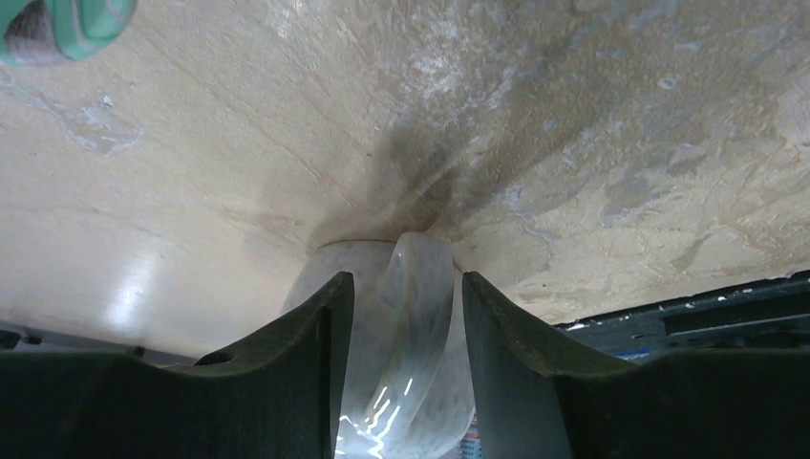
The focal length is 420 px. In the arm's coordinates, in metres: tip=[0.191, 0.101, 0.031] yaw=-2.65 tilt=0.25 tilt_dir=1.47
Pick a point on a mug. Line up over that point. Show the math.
Mug: pixel (409, 405)
Spot straight below the gripper: (408, 278)
Gap right in the picture ≈ 0.007 m
Gap up in the picture ≈ -0.007 m
Picture right, in the arm's axes = (cos(yaw), sin(yaw)) = (cos(-2.65), sin(-2.65)) = (-0.882, -0.472)
Picture up, in the arm's axes = (-sin(yaw), cos(yaw)) = (0.472, -0.882)
Move = gap right × picture right + gap up × picture up = 0.007 × (-0.882, -0.472) + (-0.007) × (0.472, -0.882) = (-0.009, 0.003) m
Goal = tip + move = (0.191, 0.101) + (-0.009, 0.003) = (0.182, 0.104) m
Length of the move = √((-0.009)² + 0.003²) = 0.009 m
Lined up to begin with (within 0.02 m)? 0.009 < 0.02, so yes
